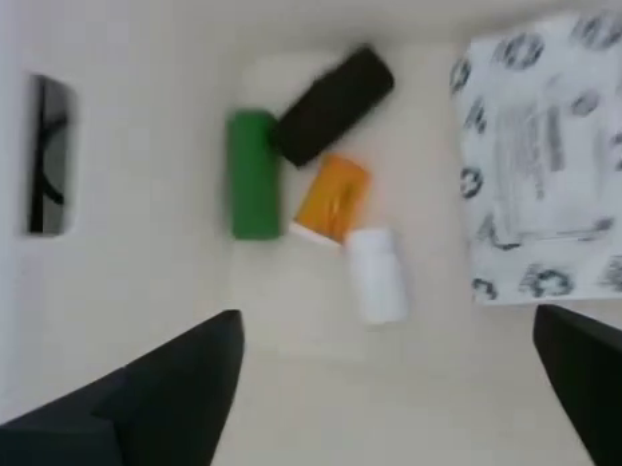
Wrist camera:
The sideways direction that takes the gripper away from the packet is left.
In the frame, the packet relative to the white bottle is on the right.
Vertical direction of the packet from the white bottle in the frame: up
